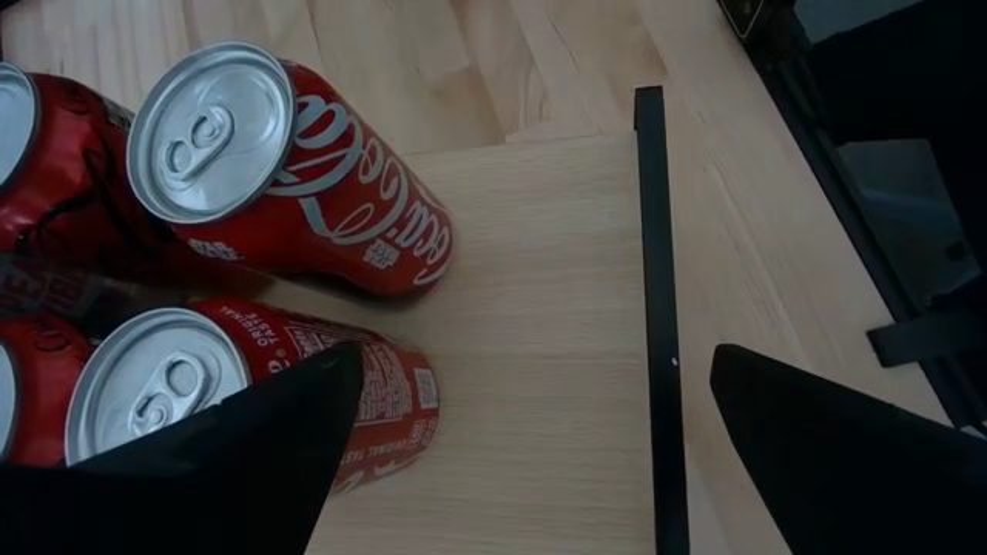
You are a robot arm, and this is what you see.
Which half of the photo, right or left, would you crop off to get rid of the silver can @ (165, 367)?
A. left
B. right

A

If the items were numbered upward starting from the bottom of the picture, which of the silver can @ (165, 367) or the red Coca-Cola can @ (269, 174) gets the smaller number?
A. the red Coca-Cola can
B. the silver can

B

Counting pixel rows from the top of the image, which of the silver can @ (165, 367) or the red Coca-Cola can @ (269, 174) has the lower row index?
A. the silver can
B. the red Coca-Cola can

B

